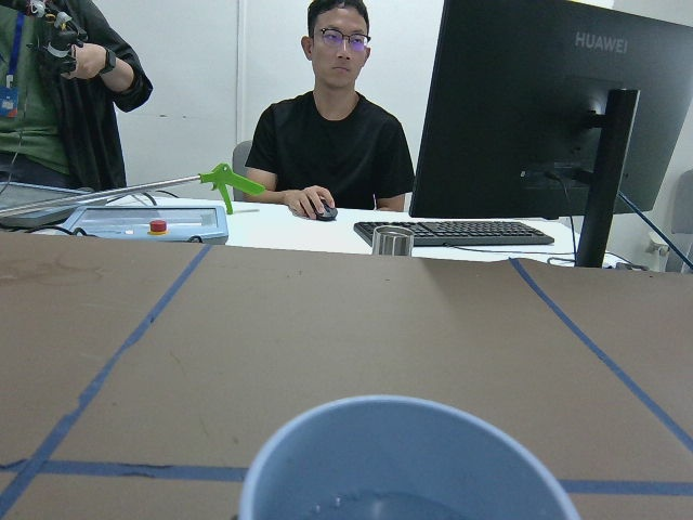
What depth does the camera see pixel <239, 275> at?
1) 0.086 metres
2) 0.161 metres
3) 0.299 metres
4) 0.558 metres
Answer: 4) 0.558 metres
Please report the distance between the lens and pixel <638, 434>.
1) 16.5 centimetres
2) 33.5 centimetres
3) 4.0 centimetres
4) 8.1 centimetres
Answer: 2) 33.5 centimetres
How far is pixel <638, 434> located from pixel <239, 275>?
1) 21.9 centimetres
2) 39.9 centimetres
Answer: 2) 39.9 centimetres
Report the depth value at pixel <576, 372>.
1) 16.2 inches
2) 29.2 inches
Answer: 1) 16.2 inches
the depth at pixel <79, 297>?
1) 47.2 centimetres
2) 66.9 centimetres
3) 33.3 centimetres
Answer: 1) 47.2 centimetres
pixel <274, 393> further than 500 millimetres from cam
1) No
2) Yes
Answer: 1) No
